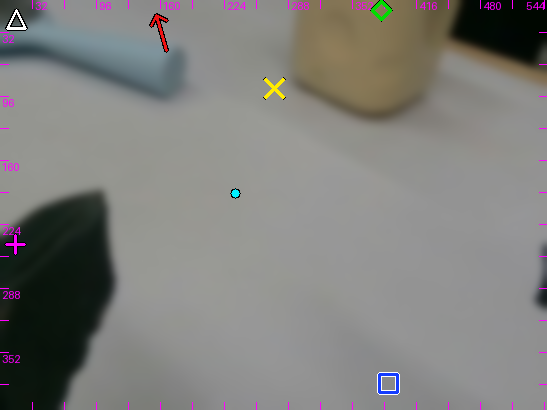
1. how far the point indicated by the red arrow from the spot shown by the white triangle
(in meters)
The distance from the point indicated by the red arrow to the spot shown by the white triangle is 0.129 meters.
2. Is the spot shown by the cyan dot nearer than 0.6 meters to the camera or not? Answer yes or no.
yes
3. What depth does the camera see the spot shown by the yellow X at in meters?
The spot shown by the yellow X has a depth from the camera of 0.342 meters.
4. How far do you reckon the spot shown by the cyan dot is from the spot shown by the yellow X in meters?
Taking depth into account, the spot shown by the cyan dot and the spot shown by the yellow X are 0.122 meters apart.
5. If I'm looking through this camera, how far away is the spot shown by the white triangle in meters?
In camera coordinates, the spot shown by the white triangle has a depth of 0.327 meters.
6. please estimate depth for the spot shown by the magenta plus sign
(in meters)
The range from the camera to the spot shown by the magenta plus sign is 0.071 meters.
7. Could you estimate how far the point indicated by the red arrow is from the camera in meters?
Along the camera's viewing axis, the point indicated by the red arrow is 0.429 meters out.
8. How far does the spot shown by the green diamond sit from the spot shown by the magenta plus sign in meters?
The vector from the spot shown by the magenta plus sign to the spot shown by the green diamond has a length of 0.256 meters.
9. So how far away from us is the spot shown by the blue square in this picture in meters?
By my estimate, the spot shown by the blue square is 0.174 meters from the camera.
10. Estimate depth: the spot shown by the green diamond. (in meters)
From where the picture was taken, the spot shown by the green diamond is about 0.279 meters away.
